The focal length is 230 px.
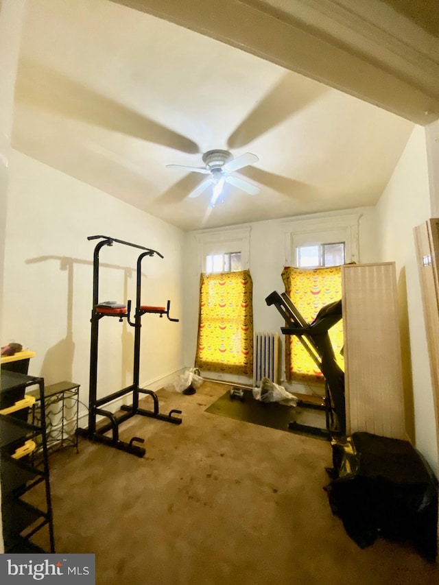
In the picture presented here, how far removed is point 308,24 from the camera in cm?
61

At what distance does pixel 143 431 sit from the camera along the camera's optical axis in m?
2.29

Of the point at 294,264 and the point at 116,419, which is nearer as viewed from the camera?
the point at 116,419

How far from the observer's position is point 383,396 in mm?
1750

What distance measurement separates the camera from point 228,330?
3760mm

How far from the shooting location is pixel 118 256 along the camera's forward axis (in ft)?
9.21

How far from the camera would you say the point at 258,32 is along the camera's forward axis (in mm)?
631

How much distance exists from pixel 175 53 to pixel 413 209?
5.92 ft

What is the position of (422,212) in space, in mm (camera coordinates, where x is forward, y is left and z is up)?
(1472, -1318, 520)

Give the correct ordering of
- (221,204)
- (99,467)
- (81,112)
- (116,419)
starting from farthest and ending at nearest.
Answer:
(221,204)
(116,419)
(99,467)
(81,112)

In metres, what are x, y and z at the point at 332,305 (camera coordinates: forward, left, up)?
(2.12, -1.05, -0.12)

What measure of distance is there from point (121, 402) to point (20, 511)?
1.80 m

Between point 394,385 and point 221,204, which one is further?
point 221,204

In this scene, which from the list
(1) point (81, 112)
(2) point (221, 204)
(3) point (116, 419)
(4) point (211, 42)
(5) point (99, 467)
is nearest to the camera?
(4) point (211, 42)

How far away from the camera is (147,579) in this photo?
3.56 feet

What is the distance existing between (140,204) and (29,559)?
3079mm

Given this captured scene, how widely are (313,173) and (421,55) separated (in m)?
1.59

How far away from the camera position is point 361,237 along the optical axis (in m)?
3.11

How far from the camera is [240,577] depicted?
110 cm

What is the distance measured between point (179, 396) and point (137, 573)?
2068 mm

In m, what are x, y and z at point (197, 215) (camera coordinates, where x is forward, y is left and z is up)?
(3.39, 0.32, 1.15)

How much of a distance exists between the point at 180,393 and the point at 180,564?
2.17 m

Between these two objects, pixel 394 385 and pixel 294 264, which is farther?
pixel 294 264
